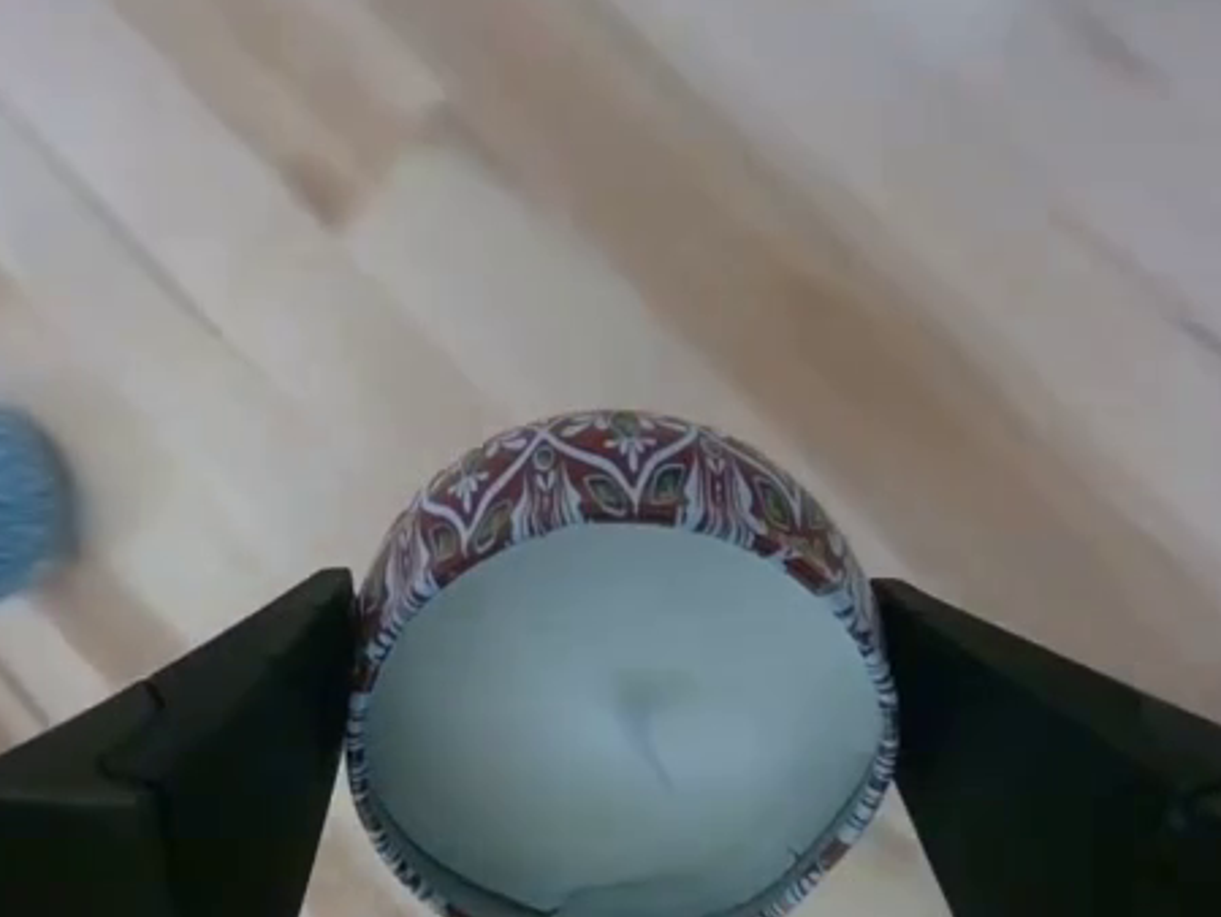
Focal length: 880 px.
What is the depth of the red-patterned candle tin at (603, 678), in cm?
9.0
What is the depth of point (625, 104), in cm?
17.2
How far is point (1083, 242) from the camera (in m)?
0.150
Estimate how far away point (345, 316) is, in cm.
20.9
